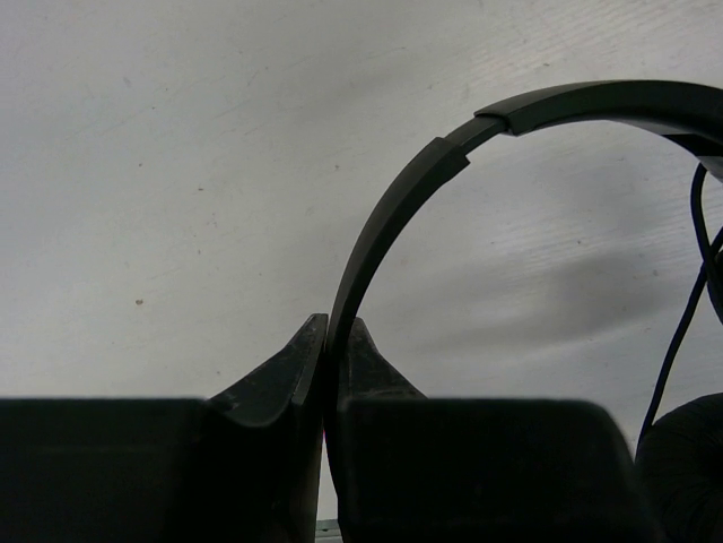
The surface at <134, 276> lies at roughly 0.33 meters from the camera.
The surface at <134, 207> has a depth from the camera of 0.31 meters.
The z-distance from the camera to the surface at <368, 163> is 0.26 meters.
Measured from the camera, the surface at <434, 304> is 0.27 meters away.
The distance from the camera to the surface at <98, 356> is 0.36 meters.
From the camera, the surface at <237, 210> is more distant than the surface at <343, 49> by 0.05 meters.
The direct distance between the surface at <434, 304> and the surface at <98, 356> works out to 0.28 meters.
